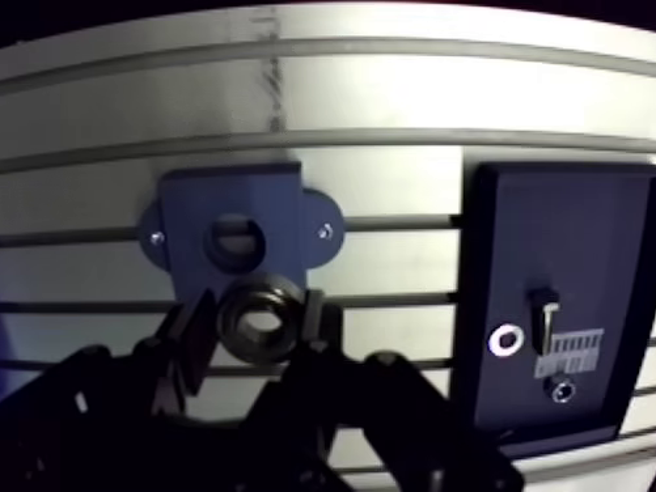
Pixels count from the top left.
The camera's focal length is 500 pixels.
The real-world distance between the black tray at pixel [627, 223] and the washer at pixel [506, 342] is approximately 0.112 m.
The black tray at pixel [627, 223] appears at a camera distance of 0.279 m.
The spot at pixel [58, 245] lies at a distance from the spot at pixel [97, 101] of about 0.097 m.
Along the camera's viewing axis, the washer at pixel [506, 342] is 0.307 m out.
